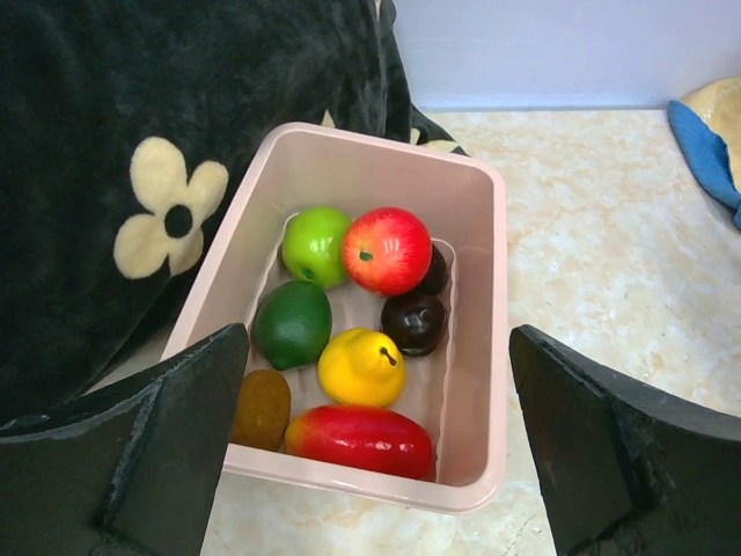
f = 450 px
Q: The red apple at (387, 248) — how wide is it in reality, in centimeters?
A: About 8 cm.
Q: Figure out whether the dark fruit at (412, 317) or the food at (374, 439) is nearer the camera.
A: The food.
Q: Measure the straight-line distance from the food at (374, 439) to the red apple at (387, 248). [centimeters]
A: About 15 cm.
